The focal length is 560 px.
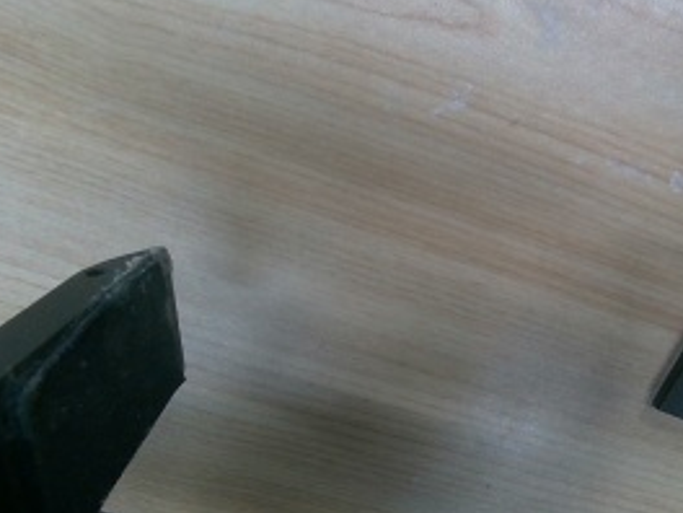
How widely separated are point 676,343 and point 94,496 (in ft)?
0.343

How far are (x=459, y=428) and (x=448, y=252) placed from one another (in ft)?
0.129

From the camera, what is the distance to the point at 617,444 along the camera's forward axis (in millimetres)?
115

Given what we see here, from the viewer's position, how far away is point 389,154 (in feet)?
0.336

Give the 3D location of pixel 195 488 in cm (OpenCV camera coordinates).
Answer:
(-3.1, 5.1, 12.9)

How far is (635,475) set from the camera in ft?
0.383

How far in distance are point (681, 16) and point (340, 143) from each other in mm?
64

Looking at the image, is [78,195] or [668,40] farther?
[78,195]

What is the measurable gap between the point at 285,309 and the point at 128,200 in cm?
3.5

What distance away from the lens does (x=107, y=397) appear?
2.95 inches

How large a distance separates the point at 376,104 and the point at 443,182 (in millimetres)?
19

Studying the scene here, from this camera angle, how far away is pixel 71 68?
105 millimetres

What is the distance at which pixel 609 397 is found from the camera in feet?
0.367

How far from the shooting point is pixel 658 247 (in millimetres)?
102

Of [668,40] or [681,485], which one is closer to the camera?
[668,40]

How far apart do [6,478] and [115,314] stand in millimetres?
22

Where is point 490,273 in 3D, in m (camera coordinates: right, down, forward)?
(0.029, 0.003, 0.107)

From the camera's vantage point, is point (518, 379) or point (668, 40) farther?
point (518, 379)

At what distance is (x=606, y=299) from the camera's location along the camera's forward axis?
10.6 centimetres

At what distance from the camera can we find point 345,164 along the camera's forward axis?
10.4cm

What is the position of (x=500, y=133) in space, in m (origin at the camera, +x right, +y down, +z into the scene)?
(0.029, -0.022, 0.099)
